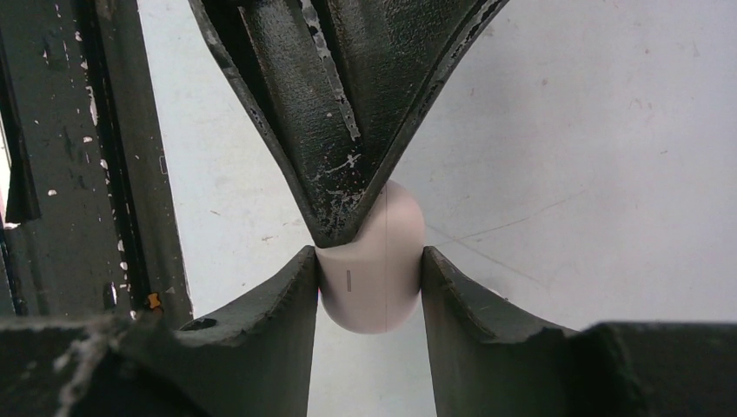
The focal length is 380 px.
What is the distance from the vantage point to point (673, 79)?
1.279 feet

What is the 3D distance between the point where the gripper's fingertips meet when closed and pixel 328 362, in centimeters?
17.3

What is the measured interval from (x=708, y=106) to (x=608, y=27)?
159 millimetres

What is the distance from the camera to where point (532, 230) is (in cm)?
34.0

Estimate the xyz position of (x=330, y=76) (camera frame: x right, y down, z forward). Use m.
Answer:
(-0.010, -0.033, 0.093)

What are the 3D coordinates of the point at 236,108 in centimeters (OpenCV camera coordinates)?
(-9.5, -7.1, 26.4)

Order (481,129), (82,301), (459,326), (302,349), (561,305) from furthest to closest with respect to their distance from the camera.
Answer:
(561,305) → (481,129) → (82,301) → (302,349) → (459,326)

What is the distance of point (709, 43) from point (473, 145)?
1.047ft

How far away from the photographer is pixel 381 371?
300 mm

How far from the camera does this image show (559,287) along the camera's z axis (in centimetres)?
35.1

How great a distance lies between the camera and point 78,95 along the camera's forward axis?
23.4 centimetres

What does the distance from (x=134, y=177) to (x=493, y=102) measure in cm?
28.5

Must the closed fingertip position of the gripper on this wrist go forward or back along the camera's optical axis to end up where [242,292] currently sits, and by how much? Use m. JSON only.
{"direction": "forward", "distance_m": 0.118}

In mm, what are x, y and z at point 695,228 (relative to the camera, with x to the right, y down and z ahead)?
(354, 21, 405)

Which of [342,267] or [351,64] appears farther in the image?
[342,267]

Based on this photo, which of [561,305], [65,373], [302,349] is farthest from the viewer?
[561,305]

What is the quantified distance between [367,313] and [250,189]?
163 millimetres

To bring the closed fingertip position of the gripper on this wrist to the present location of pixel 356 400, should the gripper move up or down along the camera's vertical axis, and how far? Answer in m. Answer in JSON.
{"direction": "down", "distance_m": 0.134}

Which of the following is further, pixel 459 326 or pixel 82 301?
pixel 82 301

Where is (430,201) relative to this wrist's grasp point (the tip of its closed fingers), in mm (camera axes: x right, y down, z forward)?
(49, -24, 159)

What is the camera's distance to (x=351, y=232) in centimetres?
11.9

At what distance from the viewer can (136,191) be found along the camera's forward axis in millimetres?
250

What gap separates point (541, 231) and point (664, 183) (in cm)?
16.5

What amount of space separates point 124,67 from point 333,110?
0.734ft

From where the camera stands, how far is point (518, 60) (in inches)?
13.06

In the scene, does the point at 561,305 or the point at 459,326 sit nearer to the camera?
the point at 459,326

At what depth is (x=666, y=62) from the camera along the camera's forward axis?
0.386 metres
